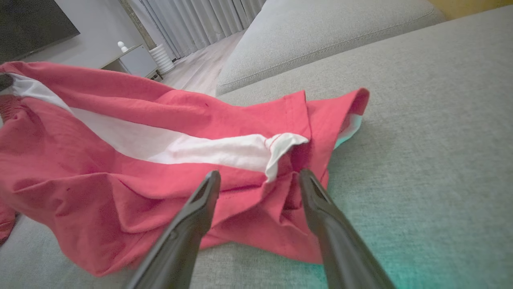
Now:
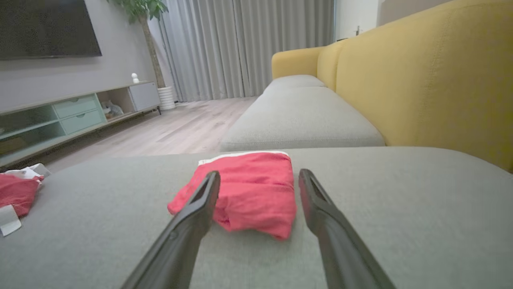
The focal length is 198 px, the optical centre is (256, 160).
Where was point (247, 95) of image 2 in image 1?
[245, 26]
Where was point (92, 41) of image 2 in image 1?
[64, 20]
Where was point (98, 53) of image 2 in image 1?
[76, 32]
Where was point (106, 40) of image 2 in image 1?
[77, 14]
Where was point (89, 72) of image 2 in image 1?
[76, 56]
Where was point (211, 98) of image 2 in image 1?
[207, 43]
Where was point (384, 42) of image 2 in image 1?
out of view
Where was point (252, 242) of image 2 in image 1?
[251, 255]
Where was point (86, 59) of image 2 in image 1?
[67, 43]
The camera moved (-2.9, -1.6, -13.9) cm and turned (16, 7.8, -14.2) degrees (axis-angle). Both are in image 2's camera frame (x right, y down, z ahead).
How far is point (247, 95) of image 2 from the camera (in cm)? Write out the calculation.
In image 1: (245, 26)
Lens distortion: small
Corrected for the turn = (245, 26) rotated by (-16, -7.8, 14.2) degrees = (244, 93)
Shift in x = 244 - 247 = -3 px, too small to triangulate
Depth ≈ 373.5 cm
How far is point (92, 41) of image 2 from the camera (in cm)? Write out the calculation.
In image 1: (64, 20)
Lens distortion: too large to triangulate
Depth ≈ 221.3 cm
